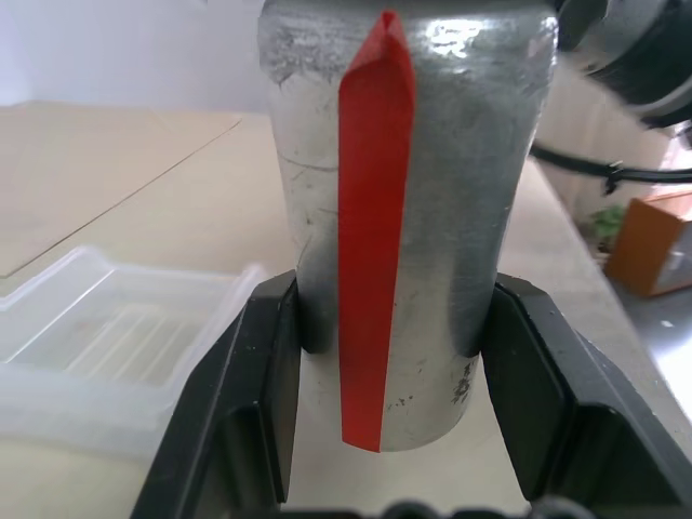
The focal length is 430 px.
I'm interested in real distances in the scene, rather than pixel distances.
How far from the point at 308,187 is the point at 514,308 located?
43mm

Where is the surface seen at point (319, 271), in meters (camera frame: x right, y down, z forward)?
(-0.006, 0.002, 0.076)

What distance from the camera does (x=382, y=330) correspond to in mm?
77

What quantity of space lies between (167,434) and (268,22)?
0.208ft

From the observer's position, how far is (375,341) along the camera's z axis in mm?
79

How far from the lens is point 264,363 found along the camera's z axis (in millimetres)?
66

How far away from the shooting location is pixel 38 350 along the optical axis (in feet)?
0.691

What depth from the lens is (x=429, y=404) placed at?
0.090 meters

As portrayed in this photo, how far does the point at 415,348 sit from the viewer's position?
0.080m

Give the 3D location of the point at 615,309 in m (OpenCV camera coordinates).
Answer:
(0.159, 0.031, 0.255)

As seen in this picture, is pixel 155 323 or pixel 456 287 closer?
pixel 456 287

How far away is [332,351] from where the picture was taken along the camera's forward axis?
8.6cm

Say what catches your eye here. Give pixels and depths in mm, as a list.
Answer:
- box (114,345): 221 mm
- jar (403,217): 66 mm

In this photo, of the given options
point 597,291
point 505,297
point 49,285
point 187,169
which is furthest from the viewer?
point 187,169

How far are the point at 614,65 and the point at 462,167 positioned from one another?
192mm

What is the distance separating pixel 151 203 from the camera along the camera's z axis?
0.390 m

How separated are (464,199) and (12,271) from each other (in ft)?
1.099

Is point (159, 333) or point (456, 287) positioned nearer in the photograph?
point (456, 287)
